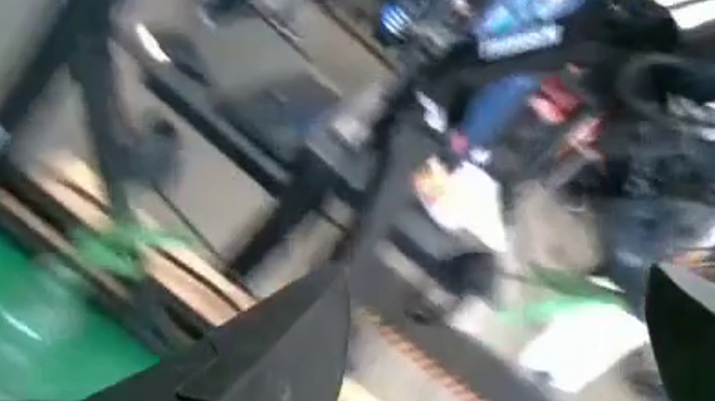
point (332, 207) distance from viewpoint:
1073 millimeters
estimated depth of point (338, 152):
1066 millimeters
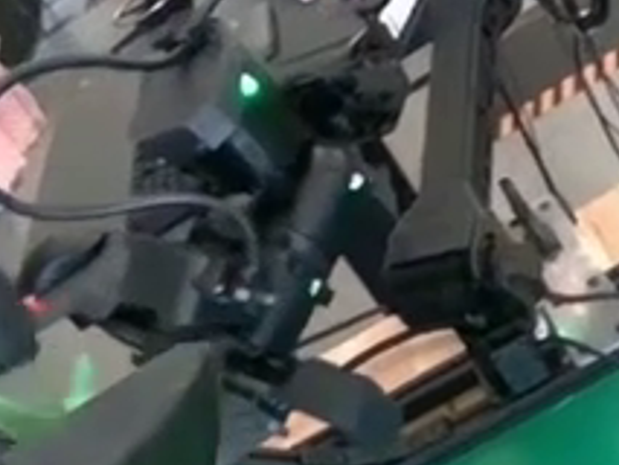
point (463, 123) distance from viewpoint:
606 millimeters
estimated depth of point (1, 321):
378 millimeters
